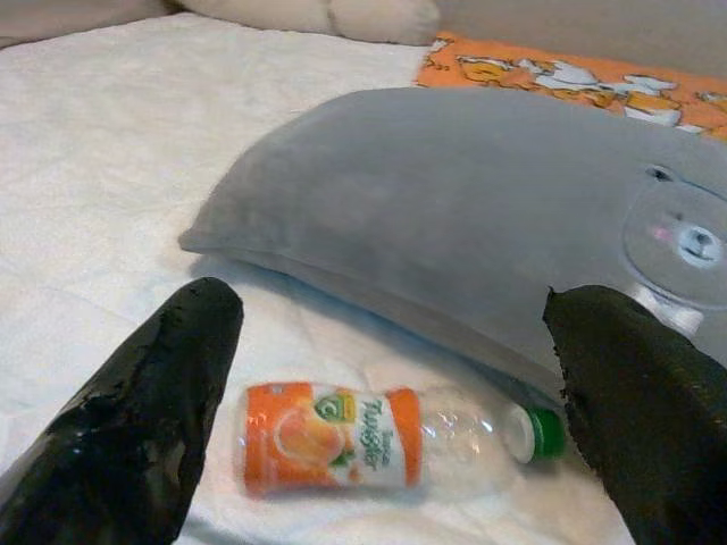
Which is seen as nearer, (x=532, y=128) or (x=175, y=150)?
(x=532, y=128)

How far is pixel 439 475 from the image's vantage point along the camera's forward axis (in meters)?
0.269

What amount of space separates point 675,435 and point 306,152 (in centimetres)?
30.3

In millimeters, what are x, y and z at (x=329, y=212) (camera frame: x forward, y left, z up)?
(313, 22, 38)

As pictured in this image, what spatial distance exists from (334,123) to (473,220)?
0.144 m

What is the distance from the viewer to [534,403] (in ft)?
0.926

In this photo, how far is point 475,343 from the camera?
0.283 meters

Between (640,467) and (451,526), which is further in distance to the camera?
(451,526)

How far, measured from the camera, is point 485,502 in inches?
10.26

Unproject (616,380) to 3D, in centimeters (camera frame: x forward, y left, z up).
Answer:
(7.8, -4.3, -1.9)

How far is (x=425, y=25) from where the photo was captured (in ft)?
3.726

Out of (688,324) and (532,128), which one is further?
(532,128)

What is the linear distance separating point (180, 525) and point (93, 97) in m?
0.788

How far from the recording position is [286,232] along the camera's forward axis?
333mm

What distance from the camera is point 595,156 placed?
0.910 ft

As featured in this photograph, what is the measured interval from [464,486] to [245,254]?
0.755 feet

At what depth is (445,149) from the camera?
0.300 metres

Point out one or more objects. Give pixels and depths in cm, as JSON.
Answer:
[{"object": "orange juice bottle", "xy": [393, 436], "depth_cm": 24.9}]
